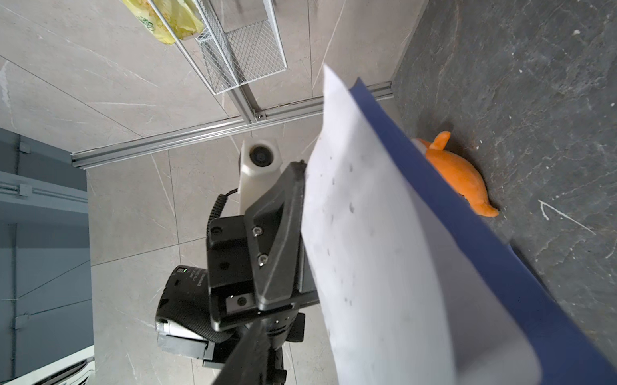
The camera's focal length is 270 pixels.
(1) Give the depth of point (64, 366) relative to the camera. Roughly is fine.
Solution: 169 cm.
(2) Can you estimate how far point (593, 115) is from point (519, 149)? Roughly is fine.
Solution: 10 cm.
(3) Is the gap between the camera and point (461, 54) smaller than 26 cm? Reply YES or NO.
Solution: NO.
